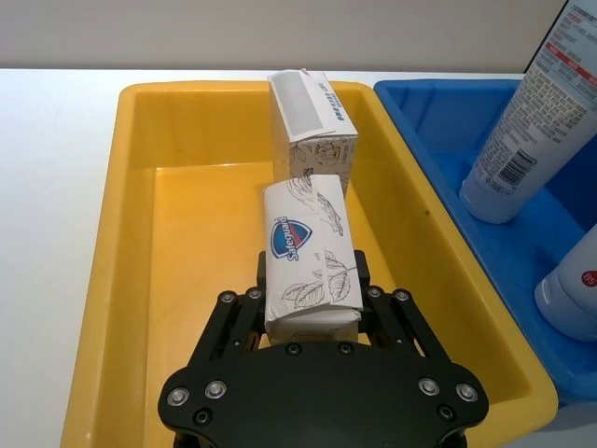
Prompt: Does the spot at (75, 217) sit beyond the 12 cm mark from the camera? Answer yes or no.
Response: yes

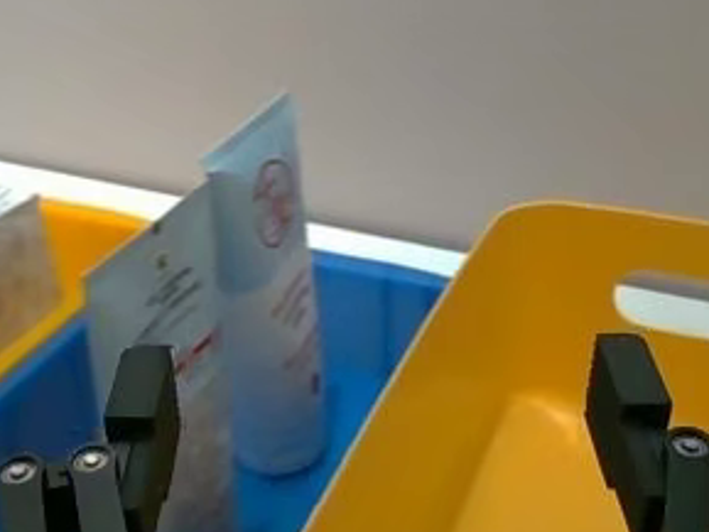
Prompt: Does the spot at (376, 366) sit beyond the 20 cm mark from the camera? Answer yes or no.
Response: yes

